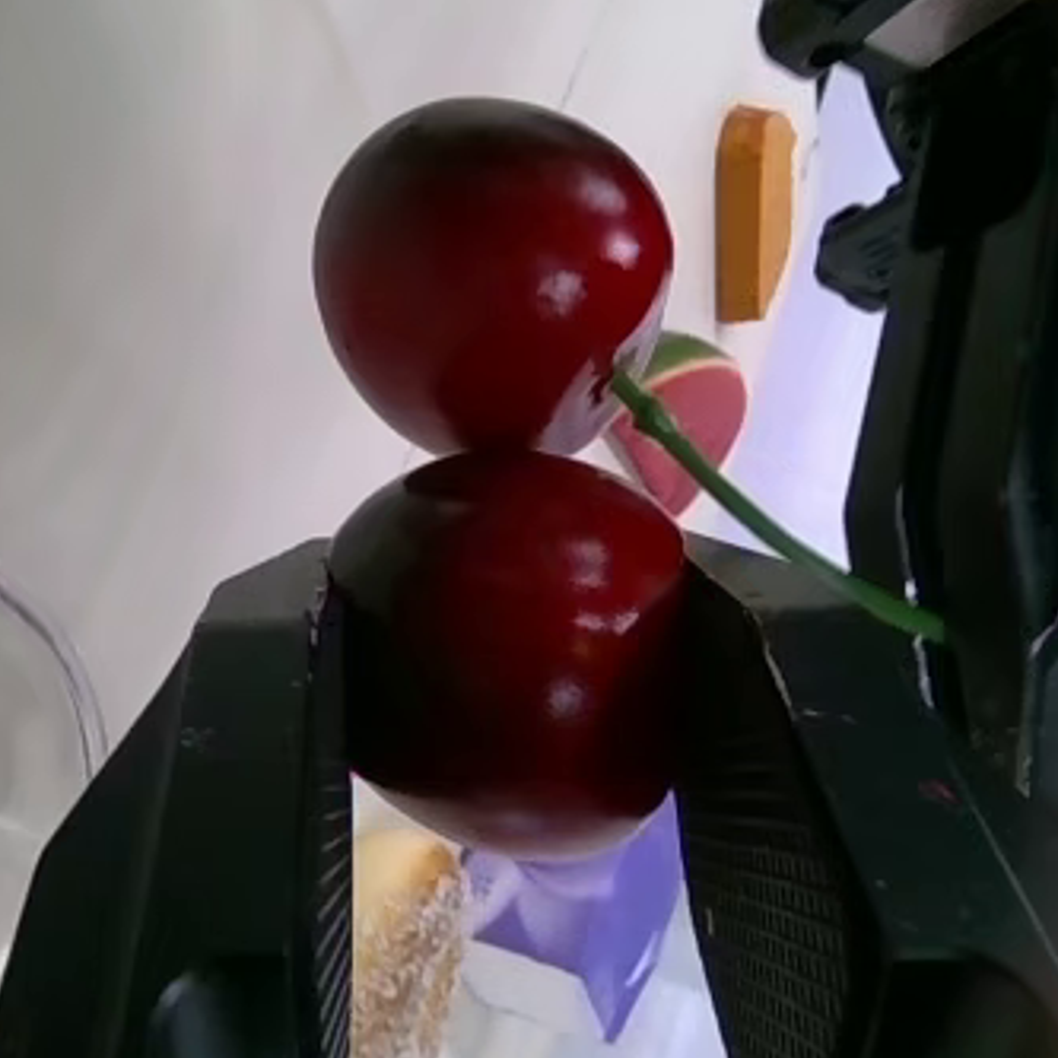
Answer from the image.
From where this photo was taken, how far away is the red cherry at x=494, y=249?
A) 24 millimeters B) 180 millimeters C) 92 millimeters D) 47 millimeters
C
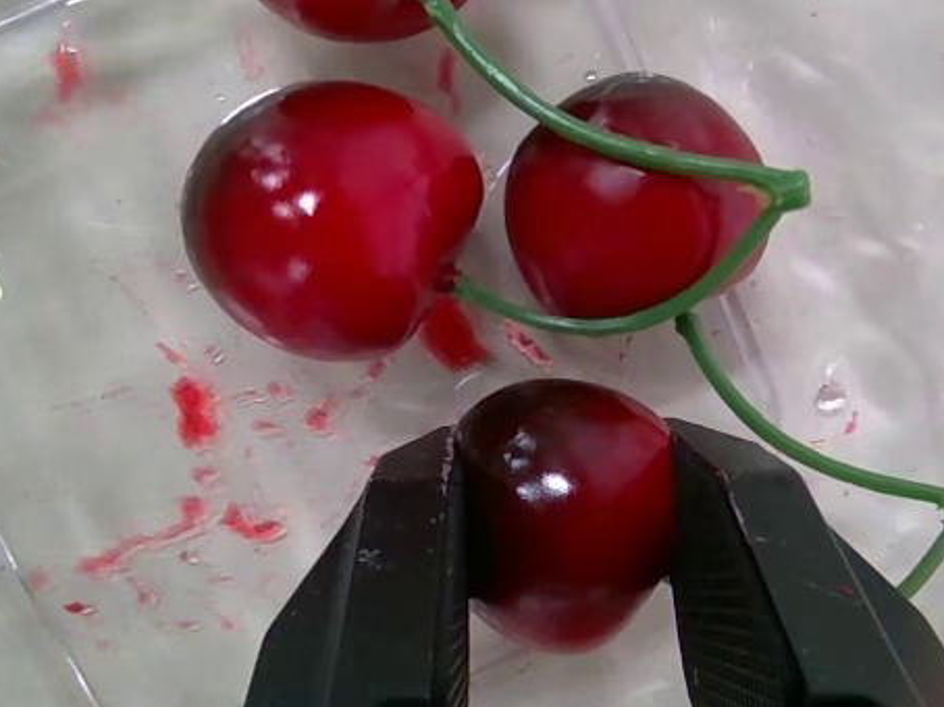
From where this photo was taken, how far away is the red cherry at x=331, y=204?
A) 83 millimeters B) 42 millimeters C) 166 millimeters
A
